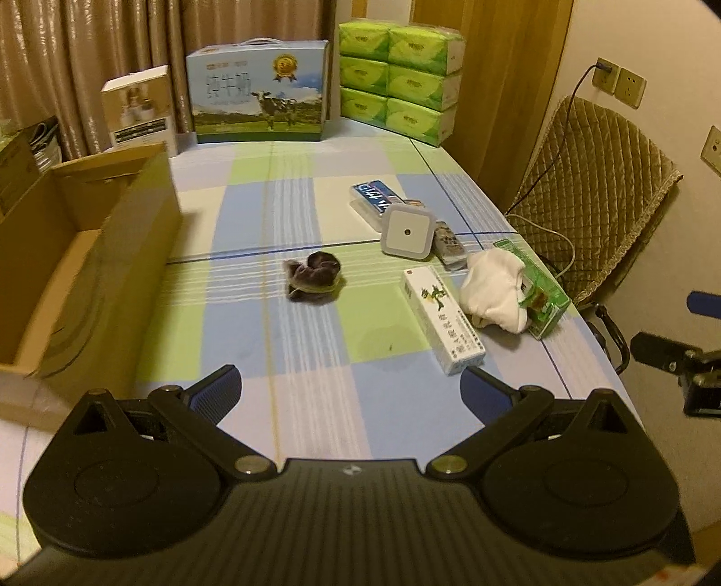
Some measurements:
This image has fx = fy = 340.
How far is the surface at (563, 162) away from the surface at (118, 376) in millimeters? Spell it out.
One thousand forty-one millimetres
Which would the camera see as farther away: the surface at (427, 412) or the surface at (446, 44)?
The surface at (446, 44)
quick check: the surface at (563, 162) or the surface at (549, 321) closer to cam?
The surface at (549, 321)
